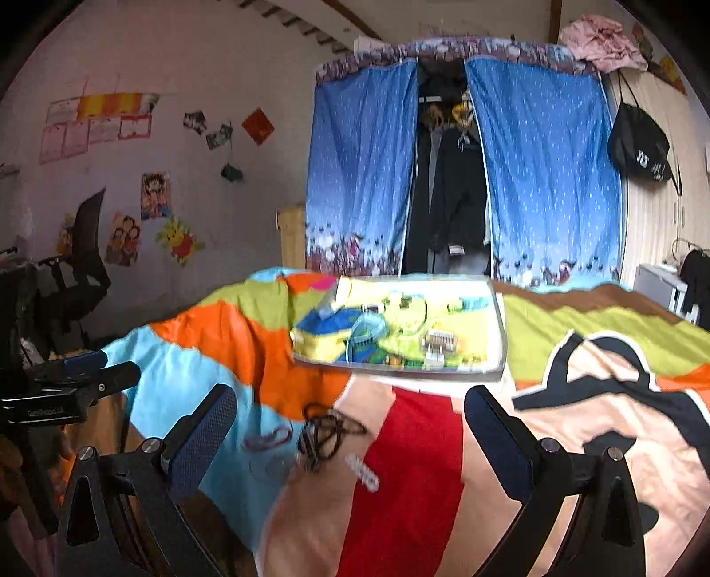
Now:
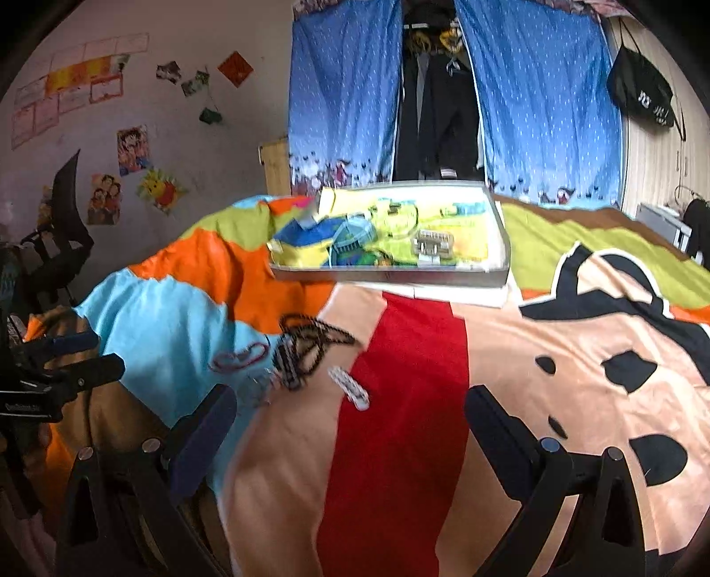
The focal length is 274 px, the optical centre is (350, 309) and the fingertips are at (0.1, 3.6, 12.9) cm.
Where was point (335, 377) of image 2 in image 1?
[351, 463]
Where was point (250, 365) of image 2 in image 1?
[276, 446]
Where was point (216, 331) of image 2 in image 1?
[244, 412]
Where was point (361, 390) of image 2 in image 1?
[372, 476]
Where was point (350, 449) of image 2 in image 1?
[362, 524]
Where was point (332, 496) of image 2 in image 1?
[346, 562]
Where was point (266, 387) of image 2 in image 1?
[292, 468]
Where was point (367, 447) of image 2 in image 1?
[376, 521]
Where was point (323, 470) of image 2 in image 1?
[341, 538]
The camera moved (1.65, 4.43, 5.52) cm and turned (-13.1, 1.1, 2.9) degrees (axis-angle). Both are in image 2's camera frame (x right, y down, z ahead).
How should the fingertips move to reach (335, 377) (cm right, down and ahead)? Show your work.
Same point in image 1: (351, 463)
Lens distortion: too large to triangulate
Depth ≈ 25.1 cm
Right of the camera ≈ -1.4 cm
Down from the camera ≈ 6.4 cm
From the fingertips = (right, down, depth) - fingertips = (-1.4, 6.4, 25.1) - (0.1, 3.6, 12.9) = (-1.5, 2.8, 12.2) cm
Between the fingers? no
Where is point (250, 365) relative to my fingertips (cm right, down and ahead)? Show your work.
Same point in image 1: (276, 446)
Lens distortion: too large to triangulate
Depth ≈ 28.1 cm
Right of the camera ≈ -10.9 cm
Down from the camera ≈ 6.1 cm
From the fingertips = (right, down, depth) - fingertips = (-10.9, 6.1, 28.1) - (0.1, 3.6, 12.9) = (-11.0, 2.5, 15.2) cm
Between the fingers? no
